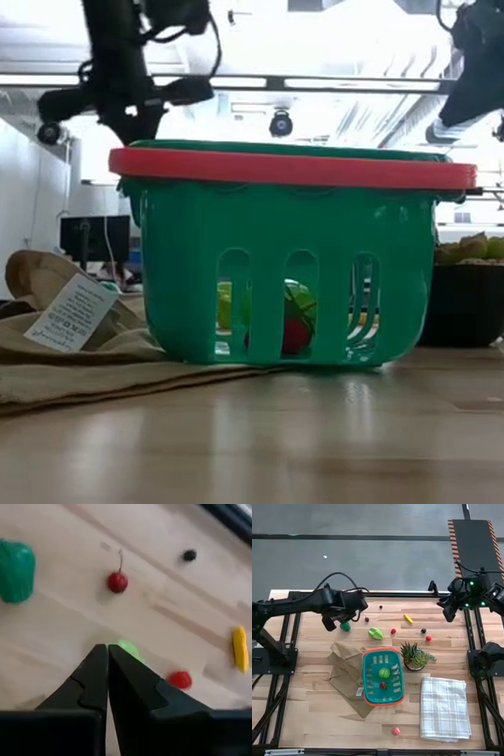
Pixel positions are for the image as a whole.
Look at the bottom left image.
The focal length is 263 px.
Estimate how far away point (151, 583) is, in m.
0.311
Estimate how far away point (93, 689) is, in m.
0.067
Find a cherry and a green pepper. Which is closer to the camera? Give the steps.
Cherry: pixel (117, 582), depth: about 28.4 cm
Green pepper: pixel (9, 570), depth: about 21.9 cm
Comparison: 21.9 < 28.4
Closer to the camera: green pepper
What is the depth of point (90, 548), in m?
0.283
